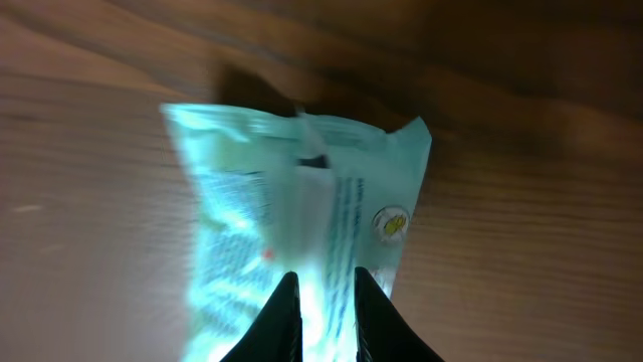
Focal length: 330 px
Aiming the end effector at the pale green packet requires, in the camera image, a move up.
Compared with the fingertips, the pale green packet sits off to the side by 0.019 meters left.
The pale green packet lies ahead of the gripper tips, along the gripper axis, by 0.031 meters.
